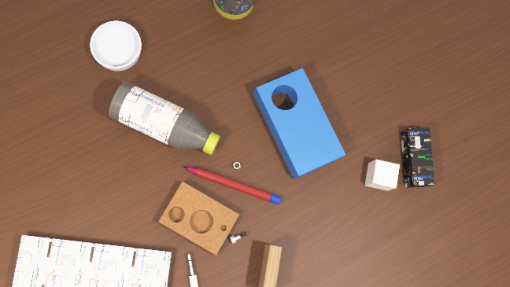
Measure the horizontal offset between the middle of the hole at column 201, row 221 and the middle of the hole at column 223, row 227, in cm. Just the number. 3.2
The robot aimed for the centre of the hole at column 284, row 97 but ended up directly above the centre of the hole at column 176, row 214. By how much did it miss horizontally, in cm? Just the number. 22.4
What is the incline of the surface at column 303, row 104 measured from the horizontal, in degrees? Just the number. 0
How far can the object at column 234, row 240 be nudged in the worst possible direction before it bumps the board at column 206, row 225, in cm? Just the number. 0.4
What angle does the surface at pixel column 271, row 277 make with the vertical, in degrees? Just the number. 90
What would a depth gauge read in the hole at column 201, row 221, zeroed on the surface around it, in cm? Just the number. 1.0
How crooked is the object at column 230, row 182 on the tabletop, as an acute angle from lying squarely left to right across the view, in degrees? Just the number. 19
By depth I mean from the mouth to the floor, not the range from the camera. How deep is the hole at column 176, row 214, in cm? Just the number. 1.2
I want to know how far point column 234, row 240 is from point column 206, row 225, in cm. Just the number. 4.4
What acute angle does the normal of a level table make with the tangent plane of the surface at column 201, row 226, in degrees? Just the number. 90
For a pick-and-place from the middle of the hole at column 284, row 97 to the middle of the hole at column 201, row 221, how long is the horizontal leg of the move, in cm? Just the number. 21.0
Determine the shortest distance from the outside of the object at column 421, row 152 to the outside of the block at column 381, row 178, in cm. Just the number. 2.0
